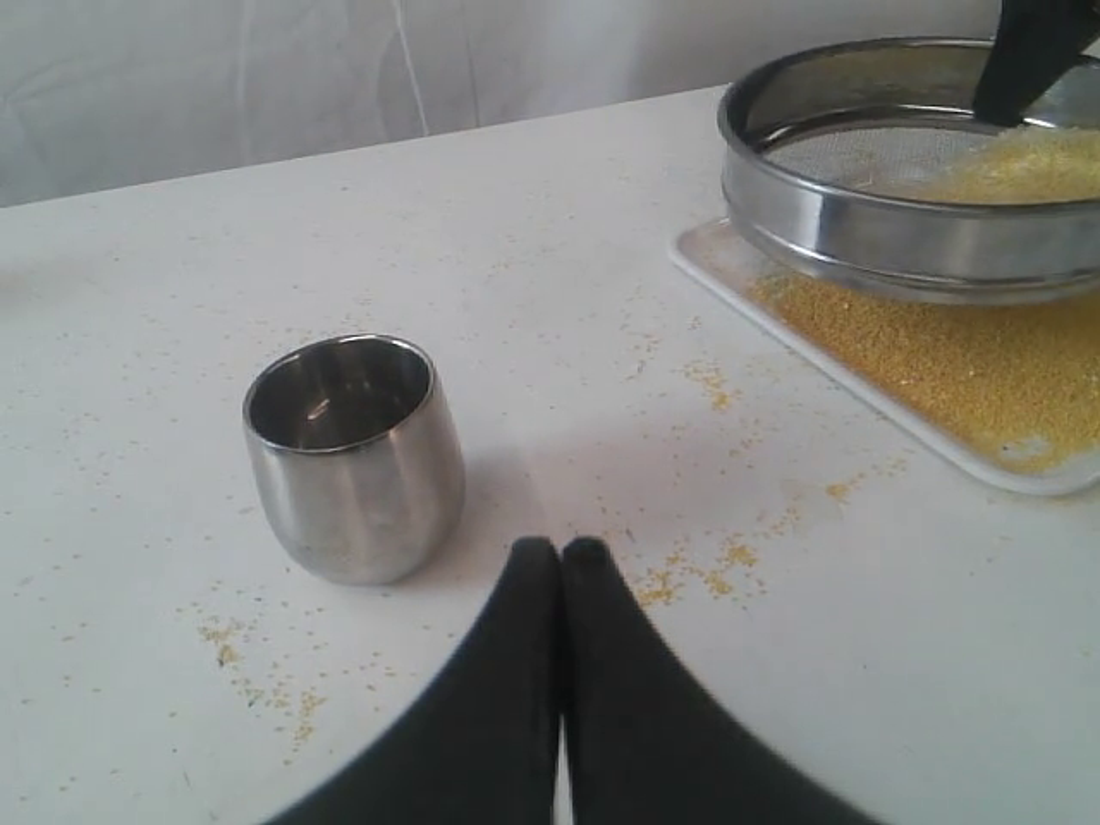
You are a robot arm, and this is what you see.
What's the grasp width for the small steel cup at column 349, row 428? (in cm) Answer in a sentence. The width across the small steel cup at column 349, row 428 works out to 6.7 cm.
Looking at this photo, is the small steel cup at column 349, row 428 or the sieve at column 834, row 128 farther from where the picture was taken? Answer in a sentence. When the small steel cup at column 349, row 428 and the sieve at column 834, row 128 are compared by camera distance, the farther is the sieve.
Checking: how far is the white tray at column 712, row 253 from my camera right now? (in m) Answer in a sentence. The white tray at column 712, row 253 has a depth from the camera of 0.502 m.
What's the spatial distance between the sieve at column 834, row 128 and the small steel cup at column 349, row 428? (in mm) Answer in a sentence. A straight line from the sieve at column 834, row 128 to the small steel cup at column 349, row 428 would be 356 mm long.
